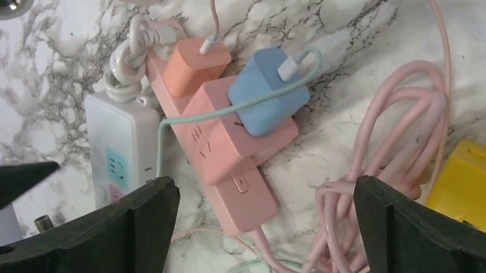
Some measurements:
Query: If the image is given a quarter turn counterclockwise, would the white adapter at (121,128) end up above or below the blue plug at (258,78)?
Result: below
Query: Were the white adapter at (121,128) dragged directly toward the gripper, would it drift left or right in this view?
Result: right
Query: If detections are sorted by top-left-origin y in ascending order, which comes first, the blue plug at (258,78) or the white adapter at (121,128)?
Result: the blue plug
